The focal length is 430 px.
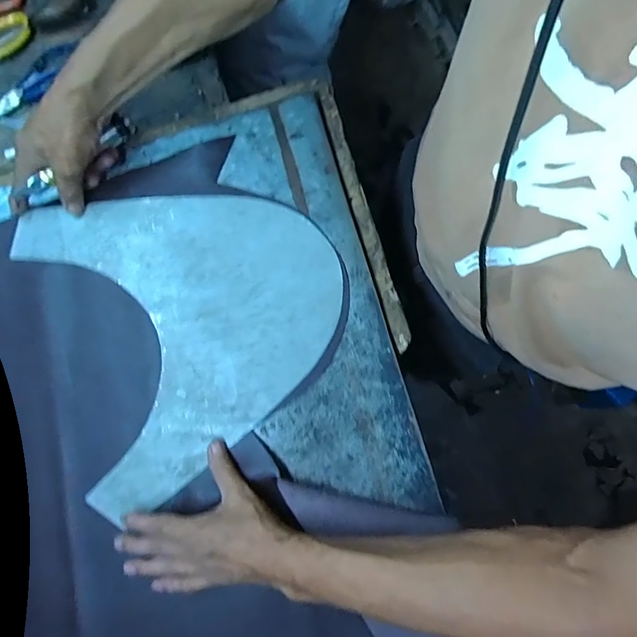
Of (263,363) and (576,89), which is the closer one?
(576,89)

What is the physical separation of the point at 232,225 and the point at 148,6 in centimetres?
19.4

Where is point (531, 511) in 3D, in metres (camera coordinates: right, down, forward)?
(0.640, 0.582, 1.288)

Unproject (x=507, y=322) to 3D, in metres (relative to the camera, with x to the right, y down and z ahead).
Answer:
(0.163, 0.003, 0.370)

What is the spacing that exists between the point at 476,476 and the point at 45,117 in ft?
4.619

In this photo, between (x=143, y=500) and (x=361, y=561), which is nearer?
(x=361, y=561)

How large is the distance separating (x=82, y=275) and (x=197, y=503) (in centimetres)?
26.6

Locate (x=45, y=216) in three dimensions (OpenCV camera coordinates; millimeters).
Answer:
(-296, -110, 464)

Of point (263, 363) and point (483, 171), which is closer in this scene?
point (483, 171)

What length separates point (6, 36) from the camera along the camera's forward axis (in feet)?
1.689

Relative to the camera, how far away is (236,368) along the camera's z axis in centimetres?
44.1

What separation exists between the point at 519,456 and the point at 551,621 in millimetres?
1269

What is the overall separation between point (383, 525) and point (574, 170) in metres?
0.333

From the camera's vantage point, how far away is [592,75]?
193 millimetres

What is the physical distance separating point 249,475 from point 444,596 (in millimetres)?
207

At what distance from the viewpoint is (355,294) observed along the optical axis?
0.448 meters

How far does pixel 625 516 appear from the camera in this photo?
4.122 ft

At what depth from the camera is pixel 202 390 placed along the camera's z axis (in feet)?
1.438

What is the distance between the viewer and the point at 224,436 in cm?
43.3

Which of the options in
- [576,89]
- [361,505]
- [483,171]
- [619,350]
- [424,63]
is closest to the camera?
[576,89]

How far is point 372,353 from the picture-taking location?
441 millimetres

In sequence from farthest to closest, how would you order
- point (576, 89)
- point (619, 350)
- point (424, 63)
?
1. point (424, 63)
2. point (619, 350)
3. point (576, 89)

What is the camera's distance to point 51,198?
46.2 cm
